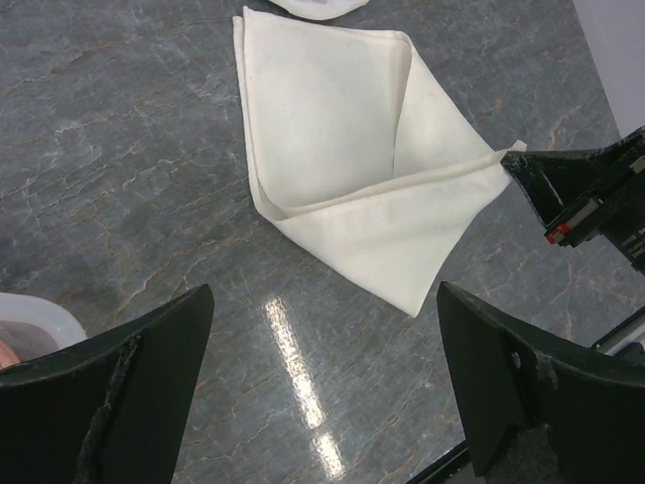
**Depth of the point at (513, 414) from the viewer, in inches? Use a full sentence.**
In camera coordinates, the point at (513, 414) has a depth of 3 inches.

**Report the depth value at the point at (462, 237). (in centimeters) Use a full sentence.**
From the lens, the point at (462, 237) is about 48 centimeters away.

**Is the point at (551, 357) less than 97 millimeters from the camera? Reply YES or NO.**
YES

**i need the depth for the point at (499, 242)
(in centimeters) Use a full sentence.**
The point at (499, 242) appears at a camera distance of 51 centimeters.

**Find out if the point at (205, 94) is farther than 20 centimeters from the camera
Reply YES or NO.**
YES

